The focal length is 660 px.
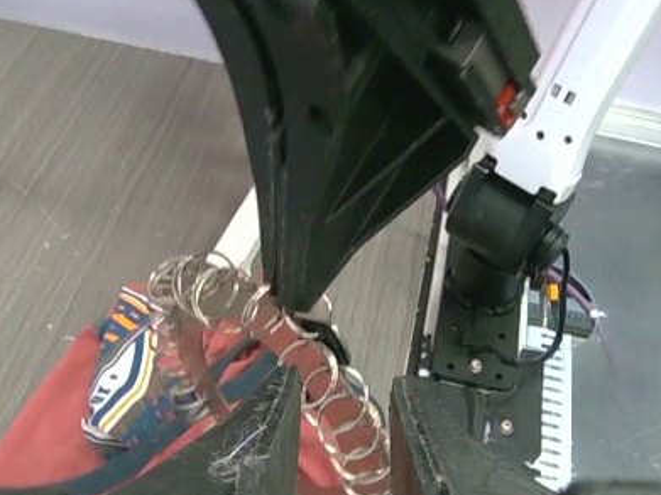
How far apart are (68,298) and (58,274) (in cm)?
2.8

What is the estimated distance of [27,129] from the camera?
2.233ft

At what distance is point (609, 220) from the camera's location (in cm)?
65.6

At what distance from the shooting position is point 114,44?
30.64 inches

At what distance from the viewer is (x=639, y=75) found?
730mm

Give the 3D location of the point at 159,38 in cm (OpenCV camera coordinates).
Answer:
(-20.4, -24.9, 82.2)

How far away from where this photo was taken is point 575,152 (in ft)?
1.440

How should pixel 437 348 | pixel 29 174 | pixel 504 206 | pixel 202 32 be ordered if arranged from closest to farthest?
pixel 504 206
pixel 437 348
pixel 29 174
pixel 202 32

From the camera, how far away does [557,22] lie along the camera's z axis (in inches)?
27.91

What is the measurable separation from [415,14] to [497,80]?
0.134 ft

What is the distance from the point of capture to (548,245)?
0.471m

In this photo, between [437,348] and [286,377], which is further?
[437,348]

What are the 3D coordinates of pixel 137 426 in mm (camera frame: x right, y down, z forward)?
(-128, 119, 435)

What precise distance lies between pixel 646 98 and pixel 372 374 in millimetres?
474

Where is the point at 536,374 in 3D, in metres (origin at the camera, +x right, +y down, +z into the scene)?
(0.171, 0.105, 0.535)

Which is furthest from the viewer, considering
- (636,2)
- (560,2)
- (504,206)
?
(560,2)

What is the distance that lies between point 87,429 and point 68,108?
1.260ft

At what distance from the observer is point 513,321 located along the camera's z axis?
0.557 metres

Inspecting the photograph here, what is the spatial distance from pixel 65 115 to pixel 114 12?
18.5 cm

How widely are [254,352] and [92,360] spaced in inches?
5.02

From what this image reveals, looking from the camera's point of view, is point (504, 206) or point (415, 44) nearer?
point (415, 44)

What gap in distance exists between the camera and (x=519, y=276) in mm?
492

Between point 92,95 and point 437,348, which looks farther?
point 92,95
